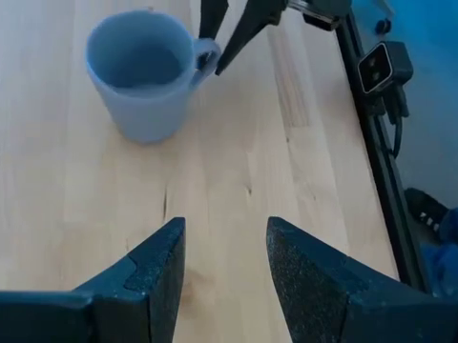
### How far to go forward till I'm level with the mug near x=143, y=51?
0.217 m

### Horizontally speaking, is the mug near x=143, y=51 right of the tool tip?
No

